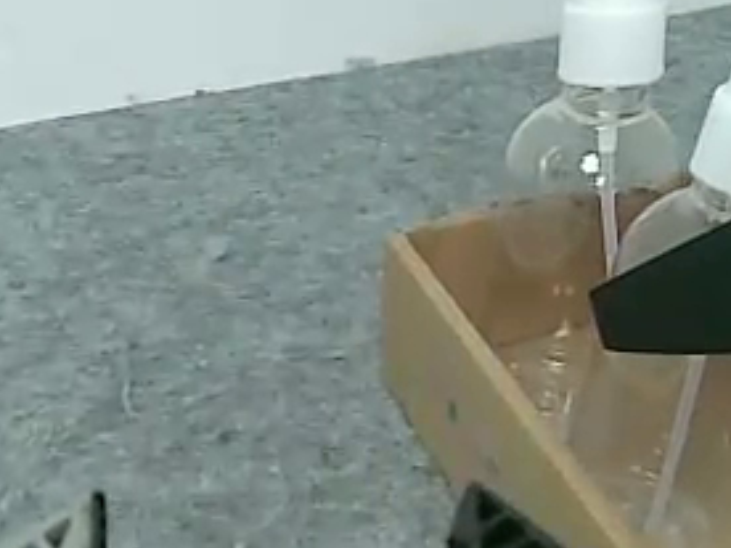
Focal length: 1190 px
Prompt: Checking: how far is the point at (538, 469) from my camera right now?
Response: 239 mm.

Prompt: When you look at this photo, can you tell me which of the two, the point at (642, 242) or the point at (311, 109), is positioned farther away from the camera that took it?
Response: The point at (311, 109).

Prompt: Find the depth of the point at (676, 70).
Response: 463 mm.

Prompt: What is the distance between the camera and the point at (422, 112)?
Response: 418 mm.

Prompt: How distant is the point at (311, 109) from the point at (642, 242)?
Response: 194 mm.

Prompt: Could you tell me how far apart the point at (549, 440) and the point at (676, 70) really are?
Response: 262 mm.

